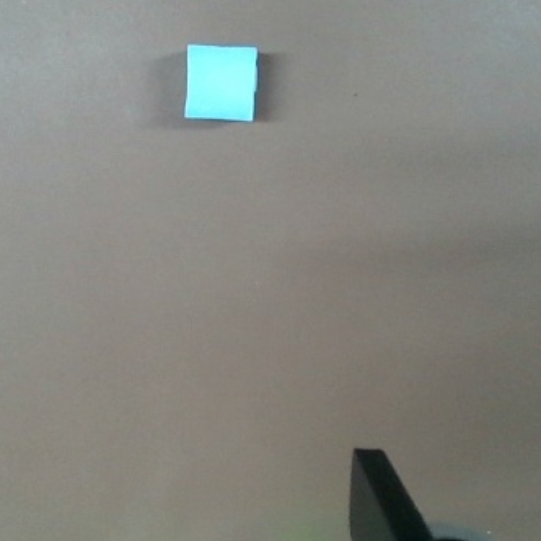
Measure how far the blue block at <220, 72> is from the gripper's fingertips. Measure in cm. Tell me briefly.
Roughly 42.9cm.
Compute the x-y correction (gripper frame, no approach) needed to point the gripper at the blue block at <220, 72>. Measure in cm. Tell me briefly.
Shift 2.3cm to the right and 17.7cm up.
